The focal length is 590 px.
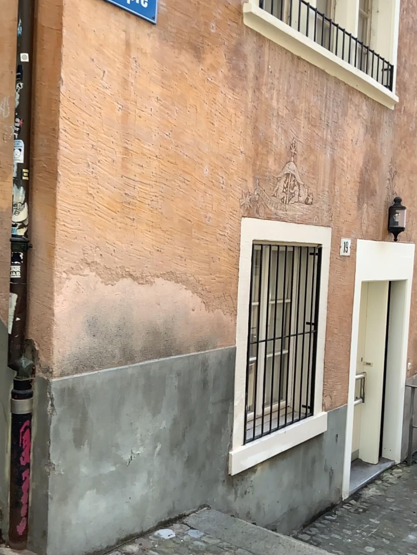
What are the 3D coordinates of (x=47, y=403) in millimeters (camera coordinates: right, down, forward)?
(-766, 602, 2813)

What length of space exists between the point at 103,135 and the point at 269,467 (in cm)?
284

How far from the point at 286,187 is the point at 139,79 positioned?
5.27 ft

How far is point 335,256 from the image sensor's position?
16.5 feet

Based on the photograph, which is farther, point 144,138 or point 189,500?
point 189,500

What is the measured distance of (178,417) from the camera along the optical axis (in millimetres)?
3545

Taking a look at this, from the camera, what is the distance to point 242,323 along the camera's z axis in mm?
4014

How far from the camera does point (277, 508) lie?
462cm

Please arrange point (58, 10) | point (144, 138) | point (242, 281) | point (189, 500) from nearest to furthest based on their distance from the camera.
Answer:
point (58, 10), point (144, 138), point (189, 500), point (242, 281)

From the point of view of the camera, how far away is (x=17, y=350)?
2.86 metres

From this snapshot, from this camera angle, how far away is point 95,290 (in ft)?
9.59

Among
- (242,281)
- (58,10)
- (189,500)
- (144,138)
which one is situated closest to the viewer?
(58,10)

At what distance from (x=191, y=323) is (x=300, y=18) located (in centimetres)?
249

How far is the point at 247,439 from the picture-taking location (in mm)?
4235

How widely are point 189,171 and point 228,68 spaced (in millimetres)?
748

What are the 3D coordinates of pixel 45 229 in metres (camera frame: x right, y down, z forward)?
(-0.77, -0.23, 2.77)

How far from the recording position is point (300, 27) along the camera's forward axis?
4452 millimetres

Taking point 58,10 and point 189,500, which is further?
point 189,500

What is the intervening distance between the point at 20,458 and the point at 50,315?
0.71m

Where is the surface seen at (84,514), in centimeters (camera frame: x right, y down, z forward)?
(-62, 119, 295)

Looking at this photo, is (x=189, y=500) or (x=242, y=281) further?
(x=242, y=281)

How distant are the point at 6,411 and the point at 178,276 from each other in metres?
1.20

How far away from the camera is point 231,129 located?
3767mm
